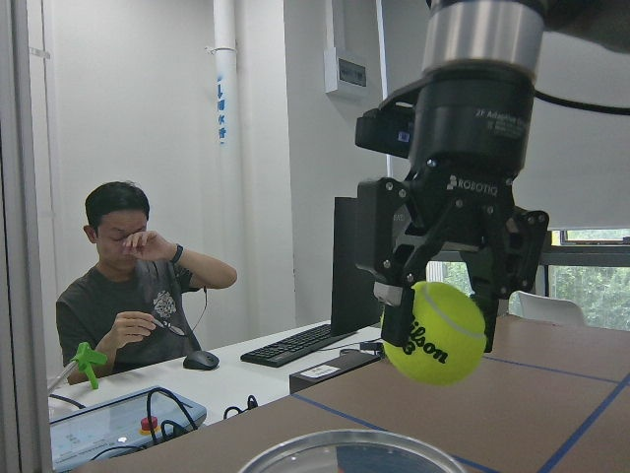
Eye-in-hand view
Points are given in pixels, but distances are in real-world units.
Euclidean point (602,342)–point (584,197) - 1.59 meters
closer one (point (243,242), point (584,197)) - point (584,197)
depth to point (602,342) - 1.00 meters
